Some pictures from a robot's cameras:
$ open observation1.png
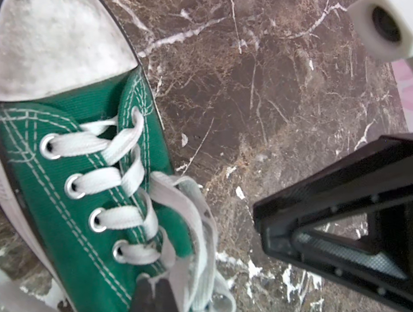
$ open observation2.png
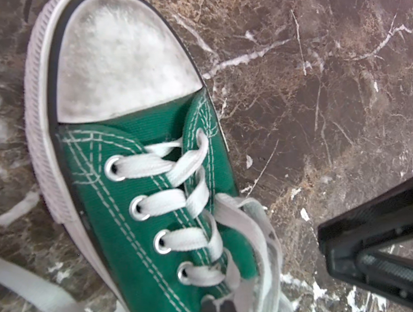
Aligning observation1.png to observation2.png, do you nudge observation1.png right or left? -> Right.
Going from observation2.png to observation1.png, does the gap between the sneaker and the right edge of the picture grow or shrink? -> Grow.
